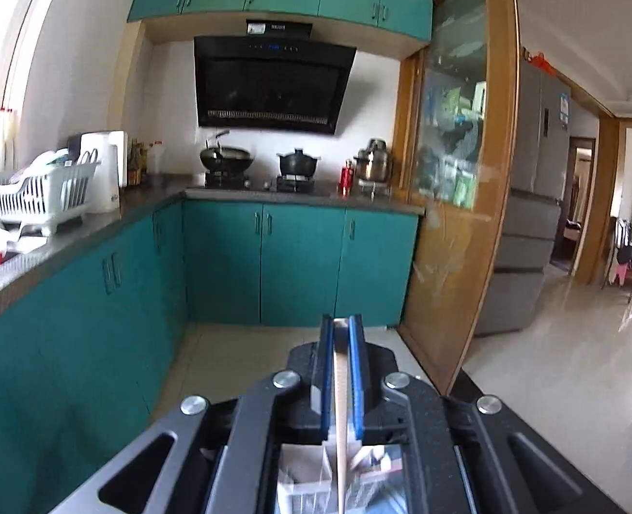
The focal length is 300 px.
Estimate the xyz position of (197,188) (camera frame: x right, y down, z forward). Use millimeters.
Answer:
(-602, -339, 1391)

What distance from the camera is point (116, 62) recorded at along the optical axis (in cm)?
111.1

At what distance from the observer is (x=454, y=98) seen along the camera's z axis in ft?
4.077

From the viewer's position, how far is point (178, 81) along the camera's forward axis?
1.574 metres

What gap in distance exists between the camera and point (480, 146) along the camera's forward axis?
1.067 metres

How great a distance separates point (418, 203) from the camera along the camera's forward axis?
1.654m

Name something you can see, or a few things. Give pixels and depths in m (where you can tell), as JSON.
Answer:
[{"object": "pale chopstick", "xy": [340, 432]}, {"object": "white utensil caddy", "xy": [320, 490], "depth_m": 0.274}, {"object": "white dish rack", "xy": [34, 195]}]

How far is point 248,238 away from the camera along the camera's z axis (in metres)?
1.482

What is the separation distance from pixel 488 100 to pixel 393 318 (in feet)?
4.365

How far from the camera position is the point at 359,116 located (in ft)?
6.033

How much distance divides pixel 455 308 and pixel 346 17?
1.599m

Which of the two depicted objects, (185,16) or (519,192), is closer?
(185,16)

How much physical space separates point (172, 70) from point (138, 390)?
1867 mm

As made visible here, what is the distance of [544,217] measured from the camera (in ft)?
4.841

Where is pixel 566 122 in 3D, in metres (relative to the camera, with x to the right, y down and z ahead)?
(1.632, -0.877, 1.286)

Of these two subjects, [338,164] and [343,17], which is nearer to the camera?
[343,17]

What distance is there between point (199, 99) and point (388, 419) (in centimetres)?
187.1

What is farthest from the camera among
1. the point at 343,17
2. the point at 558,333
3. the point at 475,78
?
the point at 558,333
